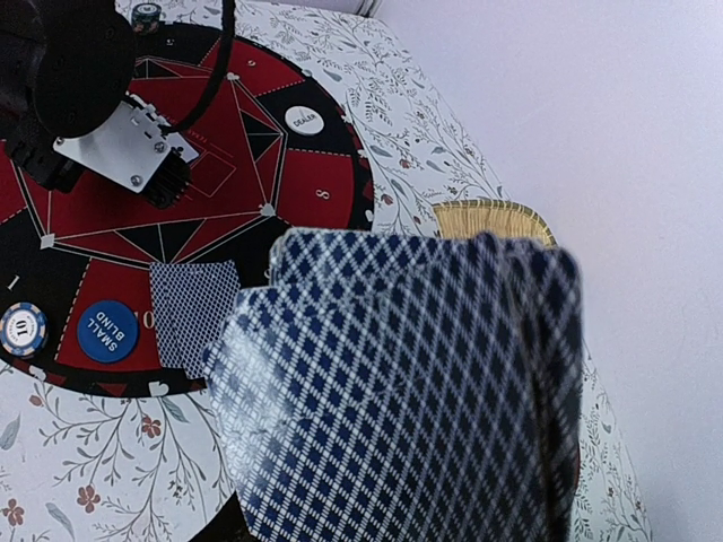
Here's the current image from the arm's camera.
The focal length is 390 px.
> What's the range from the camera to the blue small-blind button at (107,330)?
236 mm.
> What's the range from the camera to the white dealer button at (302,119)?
424 mm.
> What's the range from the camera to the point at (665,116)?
331 mm.
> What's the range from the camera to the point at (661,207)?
363 mm.
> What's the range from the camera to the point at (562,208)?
479 mm.
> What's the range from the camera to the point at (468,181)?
515 mm.
